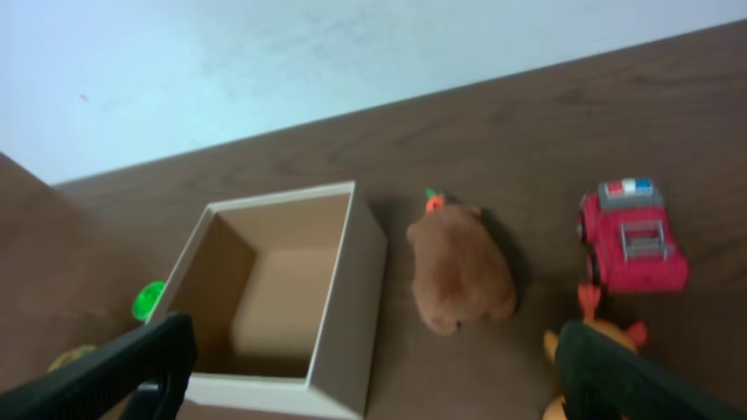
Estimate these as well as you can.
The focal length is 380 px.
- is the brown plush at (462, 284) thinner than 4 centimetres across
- No
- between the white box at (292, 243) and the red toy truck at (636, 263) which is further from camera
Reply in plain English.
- Between the white box at (292, 243) and the red toy truck at (636, 263), the object deeper in the scene is the white box.
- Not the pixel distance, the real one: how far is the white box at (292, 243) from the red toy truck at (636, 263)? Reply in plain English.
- The white box at (292, 243) and the red toy truck at (636, 263) are 341 millimetres apart.
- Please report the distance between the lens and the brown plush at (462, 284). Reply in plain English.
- The camera sees the brown plush at (462, 284) at a depth of 298 millimetres.
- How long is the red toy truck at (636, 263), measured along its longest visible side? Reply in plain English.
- The longest visible dimension of the red toy truck at (636, 263) is 86 millimetres.
